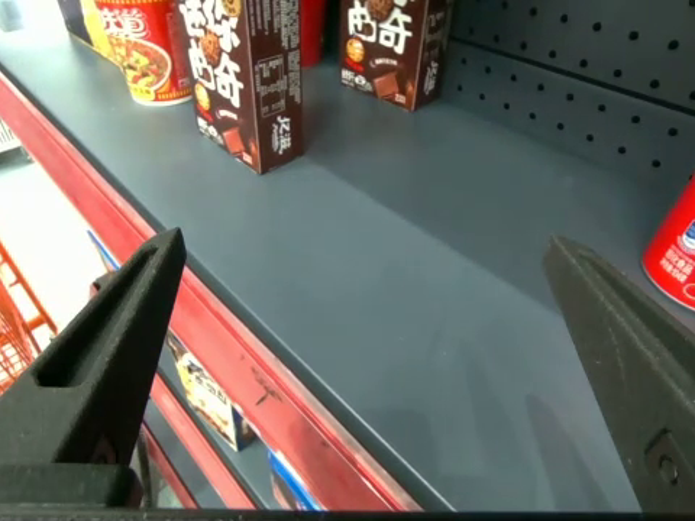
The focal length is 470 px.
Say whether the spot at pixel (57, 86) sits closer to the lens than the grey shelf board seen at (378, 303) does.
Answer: No.
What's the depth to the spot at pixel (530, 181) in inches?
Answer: It's about 14.4 in away.
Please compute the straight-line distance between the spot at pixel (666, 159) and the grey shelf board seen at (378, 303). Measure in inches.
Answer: roughly 10.4 in
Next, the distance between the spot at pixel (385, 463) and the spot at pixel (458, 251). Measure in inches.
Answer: My estimate is 5.8 in.
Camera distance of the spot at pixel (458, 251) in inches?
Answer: About 12.2 in.
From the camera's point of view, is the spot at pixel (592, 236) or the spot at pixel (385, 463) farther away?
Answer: the spot at pixel (592, 236)
